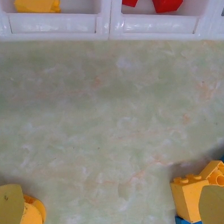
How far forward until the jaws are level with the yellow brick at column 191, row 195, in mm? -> 96
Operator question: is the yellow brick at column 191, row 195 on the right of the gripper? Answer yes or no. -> yes
